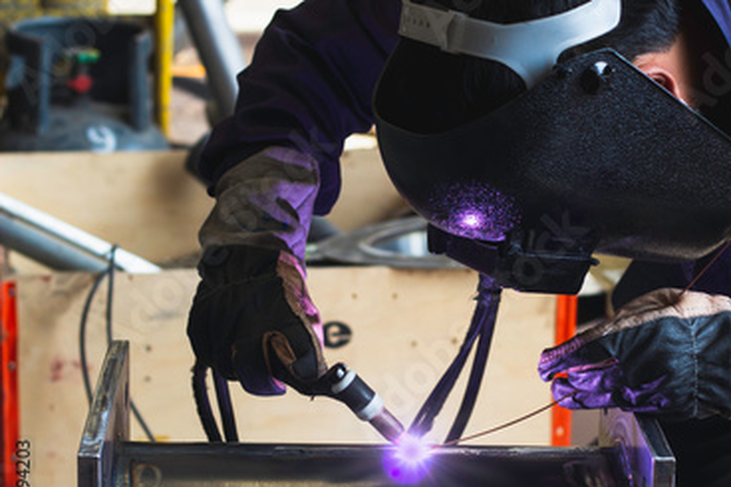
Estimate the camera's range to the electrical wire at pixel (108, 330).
~7.5 ft
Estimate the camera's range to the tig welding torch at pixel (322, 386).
~5.2 ft
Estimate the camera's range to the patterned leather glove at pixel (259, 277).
~5.3 ft
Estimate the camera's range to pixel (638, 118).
~4.6 ft
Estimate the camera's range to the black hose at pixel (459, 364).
~5.7 ft
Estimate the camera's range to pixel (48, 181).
~8.9 ft
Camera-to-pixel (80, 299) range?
~7.5 ft
